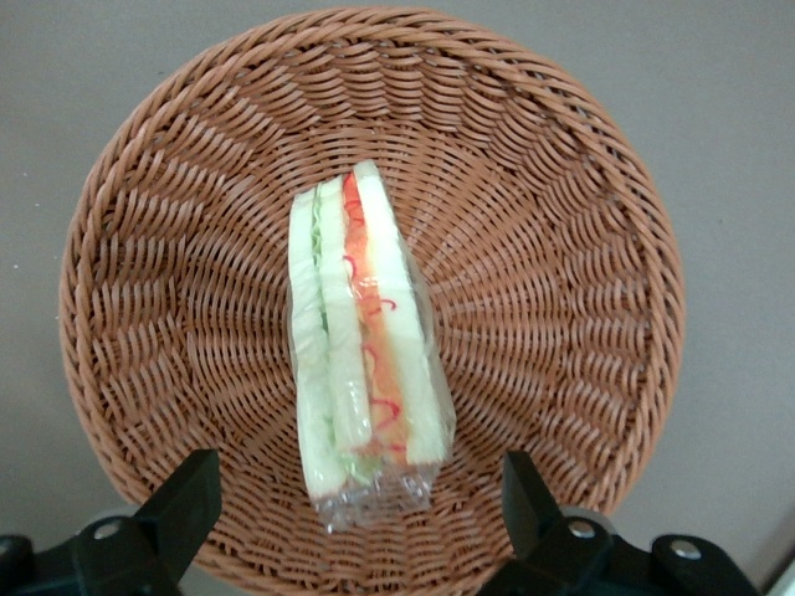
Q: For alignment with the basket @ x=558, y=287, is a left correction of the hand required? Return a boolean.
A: False
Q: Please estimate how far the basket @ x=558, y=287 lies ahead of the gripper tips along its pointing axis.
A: About 10.7 cm, forward only.
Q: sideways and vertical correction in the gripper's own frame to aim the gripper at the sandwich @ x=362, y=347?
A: Shift 0.2 cm left and 3.5 cm up.
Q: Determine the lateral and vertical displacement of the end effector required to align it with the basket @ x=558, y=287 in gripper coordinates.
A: It's 9.8 cm right and 4.5 cm up.
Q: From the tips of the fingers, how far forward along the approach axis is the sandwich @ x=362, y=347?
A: The sandwich @ x=362, y=347: 1.5 cm.
